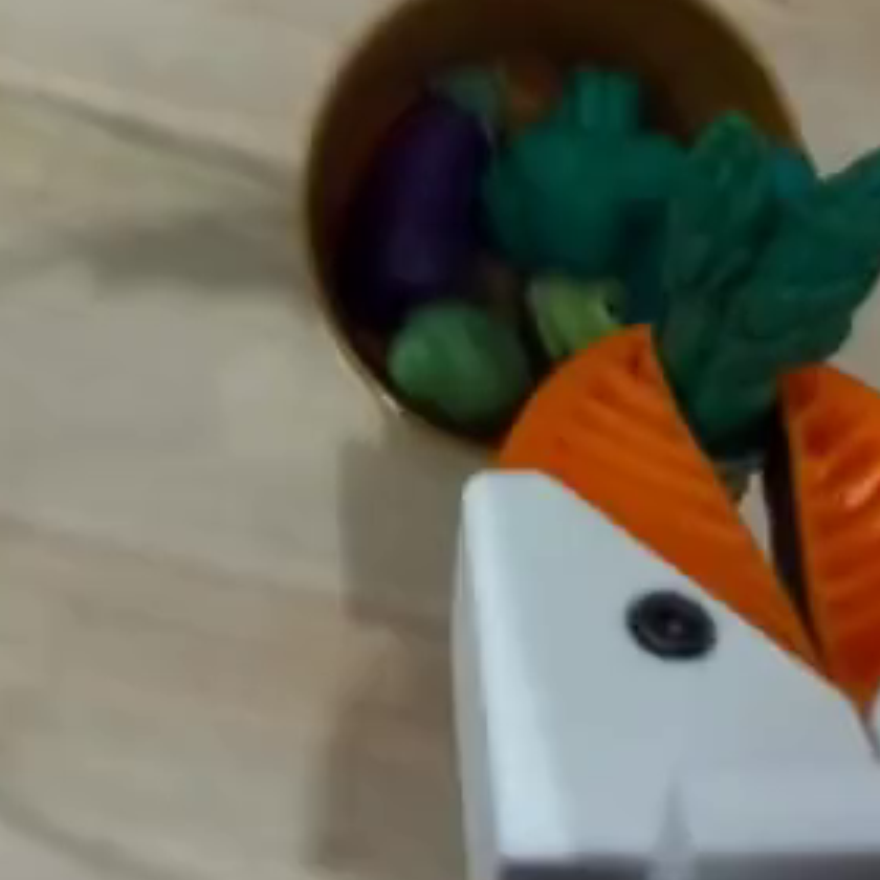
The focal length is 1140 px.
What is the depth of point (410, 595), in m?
0.396
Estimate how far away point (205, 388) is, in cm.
39.5
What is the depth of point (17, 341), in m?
0.392
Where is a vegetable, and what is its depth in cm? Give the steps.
Position in the image: (460, 375)
Endpoints: (436, 410), (487, 316)
Span in the image = √((487 - 436)² + (410 - 316)²) = 107 px
Actual span ≈ 3.1 cm
Depth = focal length · actual span / span in the image = 1140 · 3.1 / 107 = 33.0 cm
